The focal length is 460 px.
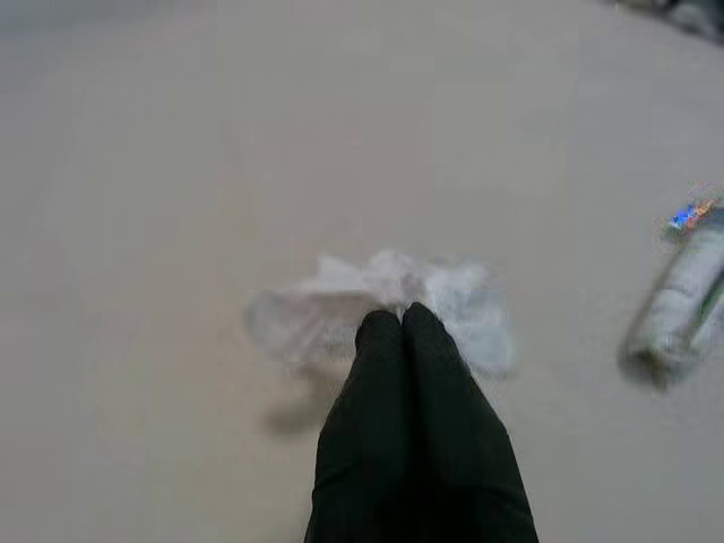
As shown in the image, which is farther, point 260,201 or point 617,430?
point 260,201

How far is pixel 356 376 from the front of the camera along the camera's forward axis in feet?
0.245

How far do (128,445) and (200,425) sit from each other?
24 millimetres

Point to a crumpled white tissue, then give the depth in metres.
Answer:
(380, 306), 0.112 metres

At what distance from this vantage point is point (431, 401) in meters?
0.067

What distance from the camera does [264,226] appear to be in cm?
22.4

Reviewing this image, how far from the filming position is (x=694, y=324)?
0.174m

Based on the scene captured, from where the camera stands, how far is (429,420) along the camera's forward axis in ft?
0.215

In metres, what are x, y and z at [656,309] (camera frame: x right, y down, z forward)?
(0.115, 0.016, 0.181)

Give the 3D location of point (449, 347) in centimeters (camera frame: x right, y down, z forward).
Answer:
(1.4, 1.3, 7.9)

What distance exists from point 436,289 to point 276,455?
0.079 m

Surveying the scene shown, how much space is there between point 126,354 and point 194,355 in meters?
0.027

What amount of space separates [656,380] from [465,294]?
9.9cm

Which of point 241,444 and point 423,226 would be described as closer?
point 241,444

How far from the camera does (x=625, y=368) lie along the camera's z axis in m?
0.171

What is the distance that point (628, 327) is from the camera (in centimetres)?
18.0

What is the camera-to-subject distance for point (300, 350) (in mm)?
124

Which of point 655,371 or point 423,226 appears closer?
point 655,371
